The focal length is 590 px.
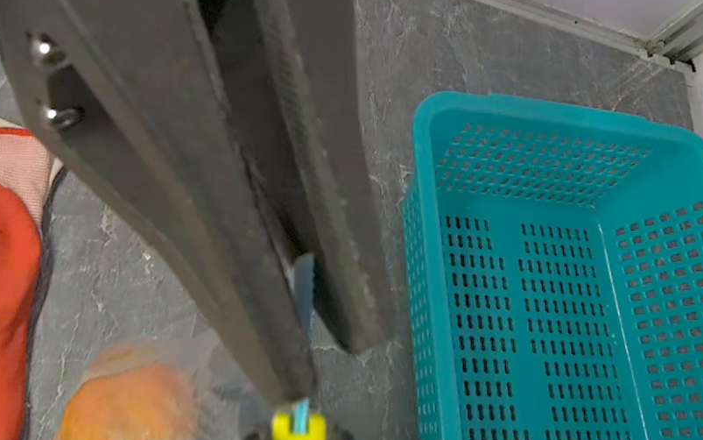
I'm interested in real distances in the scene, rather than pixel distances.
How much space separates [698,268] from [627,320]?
0.230ft

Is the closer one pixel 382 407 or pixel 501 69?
pixel 382 407

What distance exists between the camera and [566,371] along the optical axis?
510 mm

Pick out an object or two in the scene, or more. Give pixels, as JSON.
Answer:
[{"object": "food", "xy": [126, 436]}]

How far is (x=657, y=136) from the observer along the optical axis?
0.482 meters

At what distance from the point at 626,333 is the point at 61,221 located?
460mm

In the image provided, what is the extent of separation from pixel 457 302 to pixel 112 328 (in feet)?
0.863

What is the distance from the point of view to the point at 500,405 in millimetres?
480

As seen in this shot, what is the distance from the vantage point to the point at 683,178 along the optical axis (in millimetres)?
502

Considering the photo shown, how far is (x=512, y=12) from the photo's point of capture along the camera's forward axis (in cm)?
63.7

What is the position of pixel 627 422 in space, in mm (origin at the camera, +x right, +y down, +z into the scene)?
(212, 143, 514)

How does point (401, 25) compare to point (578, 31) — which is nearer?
point (401, 25)

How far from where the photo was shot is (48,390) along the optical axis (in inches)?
14.74

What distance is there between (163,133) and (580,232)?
0.530 meters

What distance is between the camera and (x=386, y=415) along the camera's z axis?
0.449 m

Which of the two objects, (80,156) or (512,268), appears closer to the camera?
(80,156)

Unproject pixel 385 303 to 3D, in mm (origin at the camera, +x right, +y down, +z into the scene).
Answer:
(5, 12, 98)

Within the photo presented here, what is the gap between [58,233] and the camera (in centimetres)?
40.1
